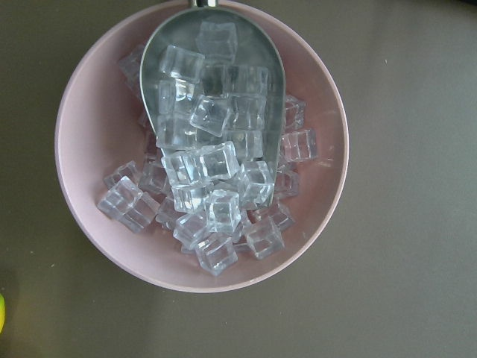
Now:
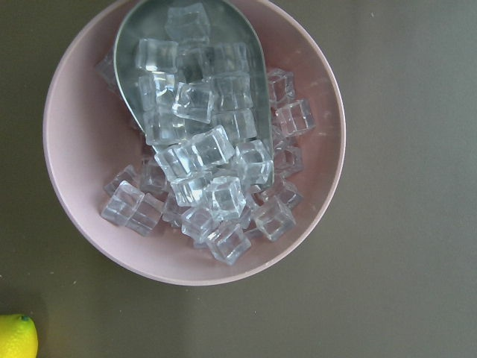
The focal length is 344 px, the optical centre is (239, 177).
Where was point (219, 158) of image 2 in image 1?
[224, 172]
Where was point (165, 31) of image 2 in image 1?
[195, 43]
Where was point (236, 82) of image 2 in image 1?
[253, 103]
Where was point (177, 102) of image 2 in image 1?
[194, 112]
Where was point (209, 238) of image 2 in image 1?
[199, 246]
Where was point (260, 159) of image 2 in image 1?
[262, 180]
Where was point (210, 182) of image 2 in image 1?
[210, 193]
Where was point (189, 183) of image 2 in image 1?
[191, 190]
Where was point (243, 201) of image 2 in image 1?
[238, 217]
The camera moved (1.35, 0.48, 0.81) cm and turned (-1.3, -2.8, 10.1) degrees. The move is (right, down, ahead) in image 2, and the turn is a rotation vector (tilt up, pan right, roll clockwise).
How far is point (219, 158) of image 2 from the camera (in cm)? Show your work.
Same point in image 1: (224, 172)
Lens distortion: small
Corrected for the turn = (224, 172) rotated by (1.3, 2.8, -10.1) degrees = (239, 165)
Parallax in x = 239 - 219 = 20 px
Pixels from centre = 239 - 239 = 0 px
Depth = (focal length * move right - pixels from centre * move ahead) / parallax = (344 * 1.35 - 0 * 0.81) / 20 = (464.4 - 0) / 20 = 464.4 / 20 = 23.2 cm
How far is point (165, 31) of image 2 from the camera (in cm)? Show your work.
Same point in image 1: (195, 43)
Lens distortion: small
Corrected for the turn = (195, 43) rotated by (1.3, 2.8, -10.1) degrees = (188, 43)
Parallax in x = 188 - 165 = 23 px
Pixels from centre = 188 - 239 = -51 px
Depth = (focal length * move right - pixels from centre * move ahead) / parallax = (344 * 1.35 - (-51) * 0.81) / 23 = (464.4 - (-41.31)) / 23 = 505.71 / 23 = 22.0 cm
